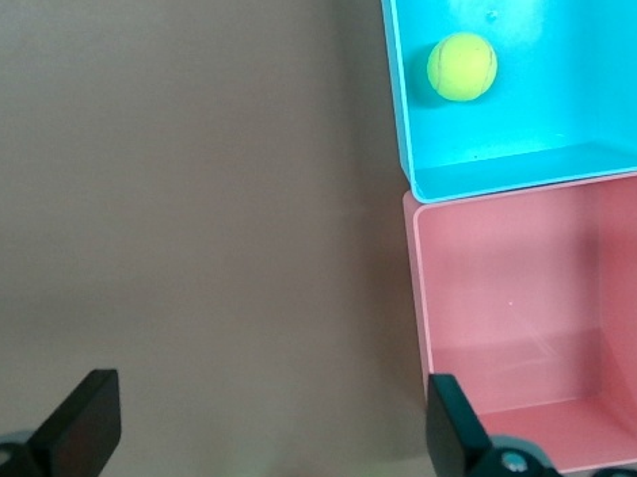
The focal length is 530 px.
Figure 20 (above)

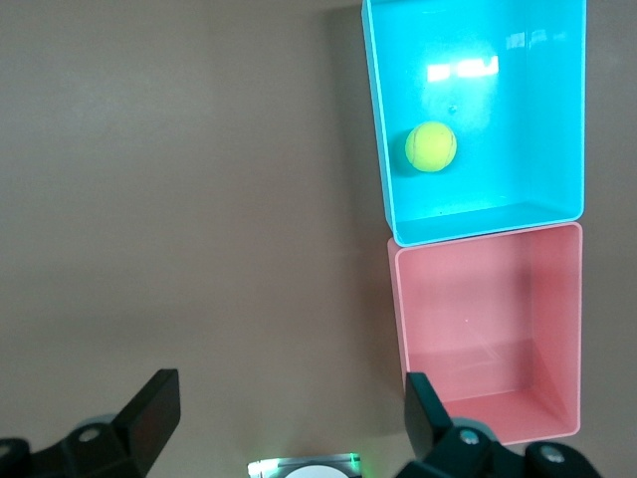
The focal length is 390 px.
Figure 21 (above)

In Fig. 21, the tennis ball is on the right.
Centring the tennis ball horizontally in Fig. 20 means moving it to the left.
